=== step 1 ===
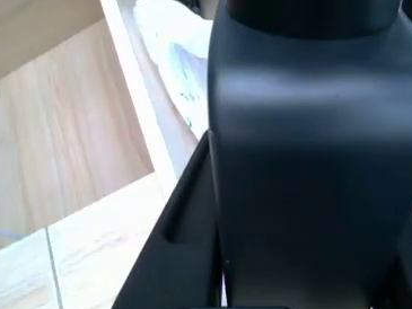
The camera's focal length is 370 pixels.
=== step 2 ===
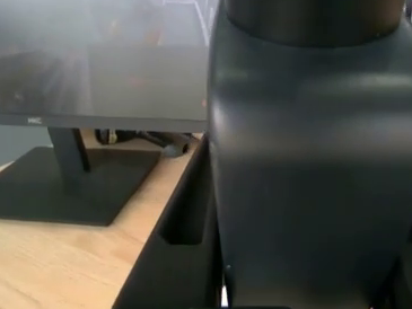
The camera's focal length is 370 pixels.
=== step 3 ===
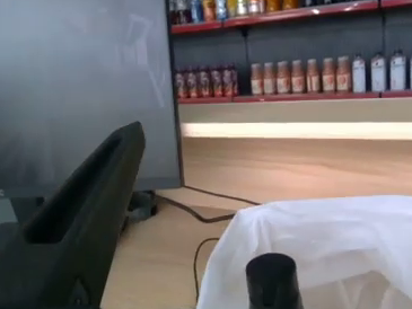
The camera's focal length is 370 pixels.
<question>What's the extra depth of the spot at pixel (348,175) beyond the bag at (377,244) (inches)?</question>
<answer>7.5</answer>
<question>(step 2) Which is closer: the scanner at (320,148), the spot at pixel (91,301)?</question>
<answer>scanner at (320,148)</answer>
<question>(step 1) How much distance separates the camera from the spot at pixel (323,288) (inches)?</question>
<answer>3.1</answer>
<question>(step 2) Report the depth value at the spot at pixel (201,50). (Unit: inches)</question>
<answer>17.8</answer>
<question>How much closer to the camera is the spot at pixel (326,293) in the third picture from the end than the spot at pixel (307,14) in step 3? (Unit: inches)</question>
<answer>61.3</answer>
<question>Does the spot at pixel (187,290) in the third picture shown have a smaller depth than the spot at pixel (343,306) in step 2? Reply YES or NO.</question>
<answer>NO</answer>
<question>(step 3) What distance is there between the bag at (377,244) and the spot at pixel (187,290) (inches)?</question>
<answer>9.6</answer>
